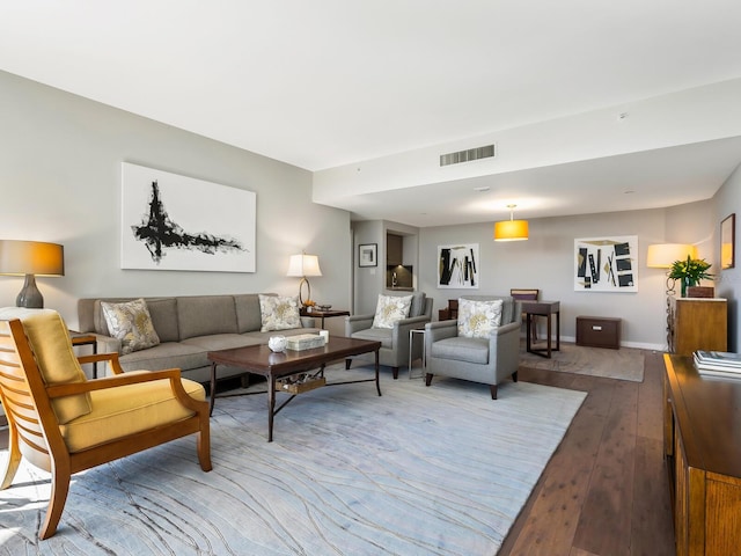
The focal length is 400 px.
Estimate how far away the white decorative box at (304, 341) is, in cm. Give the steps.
Endpoints: (286, 344), (326, 339)
True span ≈ 32.9 cm
Span in the image = √((326 − 286)² + (344 − 339)²) = 40 px
Distance from the camera = focal length × true span / span in the image = 400 × 32.9 / 40 = 329.0 cm
